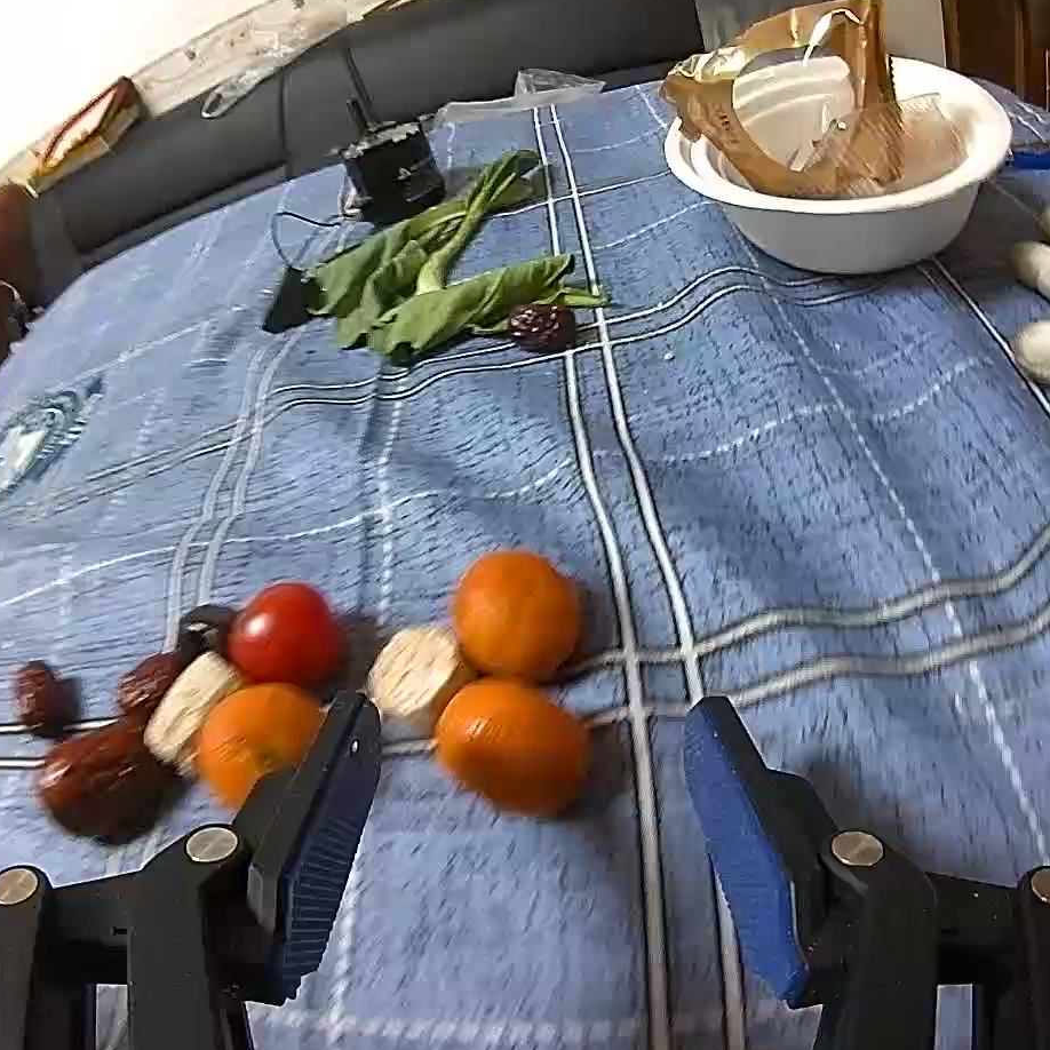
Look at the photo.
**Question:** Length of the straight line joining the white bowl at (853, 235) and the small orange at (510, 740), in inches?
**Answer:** The distance separating the white bowl at (853, 235) and the small orange at (510, 740) is roughly 8.2 in.

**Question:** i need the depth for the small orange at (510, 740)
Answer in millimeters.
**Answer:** The small orange at (510, 740) appears at a camera distance of 137 mm.

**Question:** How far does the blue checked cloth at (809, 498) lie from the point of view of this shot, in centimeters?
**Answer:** From the viewpoint of this photo, the blue checked cloth at (809, 498) is 18.8 cm away.

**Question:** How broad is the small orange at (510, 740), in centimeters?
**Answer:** The true width of the small orange at (510, 740) is 3.3 cm.

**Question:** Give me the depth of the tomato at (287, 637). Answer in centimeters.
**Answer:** The estimated depth of the tomato at (287, 637) from the camera is 18.1 cm.

